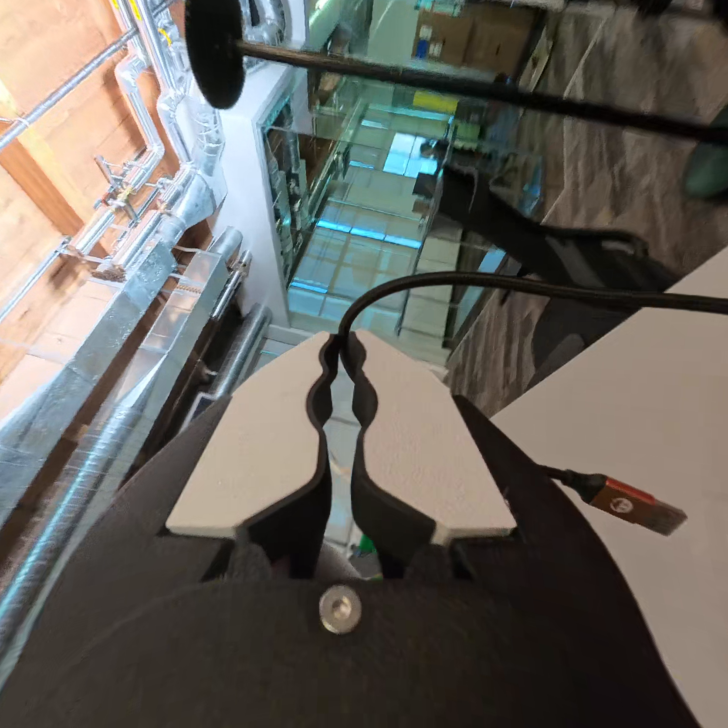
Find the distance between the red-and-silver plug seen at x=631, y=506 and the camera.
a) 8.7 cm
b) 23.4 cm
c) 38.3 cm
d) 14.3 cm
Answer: d) 14.3 cm
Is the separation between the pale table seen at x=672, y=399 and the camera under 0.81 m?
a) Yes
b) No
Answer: a) Yes
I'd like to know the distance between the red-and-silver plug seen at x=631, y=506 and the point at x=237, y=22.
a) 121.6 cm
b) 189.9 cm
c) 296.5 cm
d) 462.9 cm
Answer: b) 189.9 cm
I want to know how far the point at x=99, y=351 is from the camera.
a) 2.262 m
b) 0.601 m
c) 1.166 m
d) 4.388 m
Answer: a) 2.262 m
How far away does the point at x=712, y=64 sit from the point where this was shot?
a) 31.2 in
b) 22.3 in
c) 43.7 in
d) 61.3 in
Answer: d) 61.3 in
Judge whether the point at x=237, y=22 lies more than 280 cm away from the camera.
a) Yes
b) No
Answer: b) No
